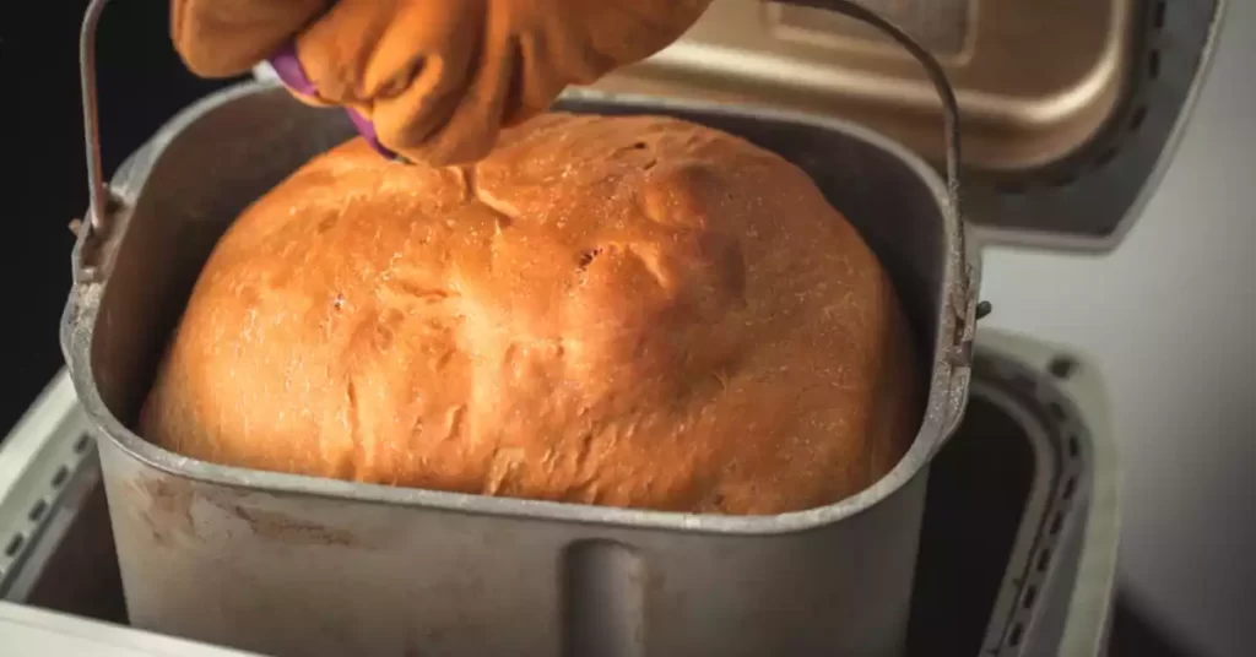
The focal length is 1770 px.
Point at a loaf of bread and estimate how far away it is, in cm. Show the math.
Location: (547, 326)
Edge pixels: (184, 320), (905, 334)
Apparent size = sqrt((905 - 184)^2 + (334 - 320)^2) = 721 px
True size ≈ 17.5 cm
Depth = focal length * true size / apparent size = 1770 * 17.5 / 721 = 43.0 cm
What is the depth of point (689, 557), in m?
0.379
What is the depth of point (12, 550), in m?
0.455
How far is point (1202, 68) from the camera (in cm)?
47.3
